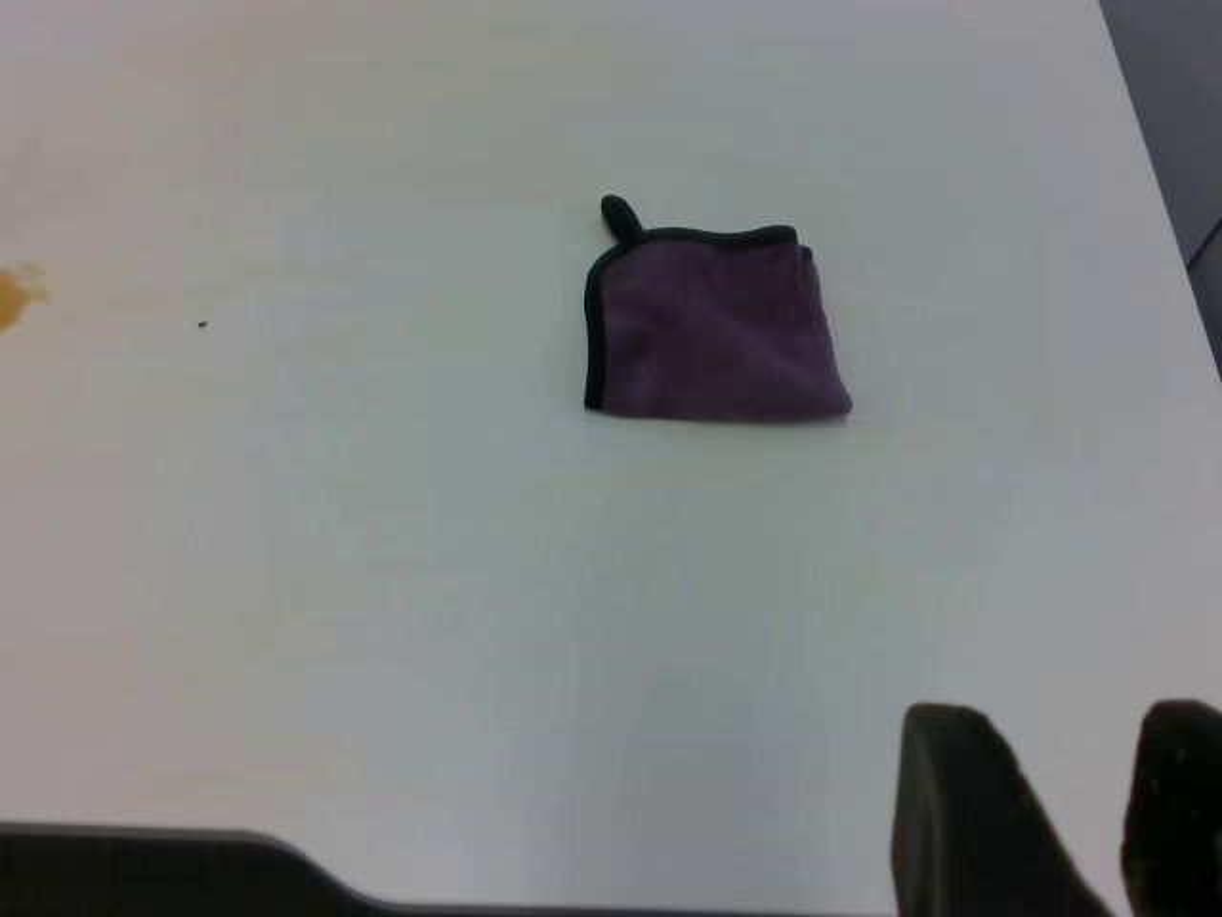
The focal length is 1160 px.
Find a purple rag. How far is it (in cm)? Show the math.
Pixel: (716, 323)
Edge pixels: (584, 304), (826, 317)
Size in the image = sqrt((826 - 584)**2 + (317 - 304)**2) = 242 px
Real size ~ 12.1 cm
Distance = focal length * real size / size in the image = 1160 * 12.1 / 242 = 58.0 cm
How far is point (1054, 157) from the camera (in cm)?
66.2
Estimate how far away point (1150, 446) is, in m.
0.571
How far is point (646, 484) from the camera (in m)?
0.546
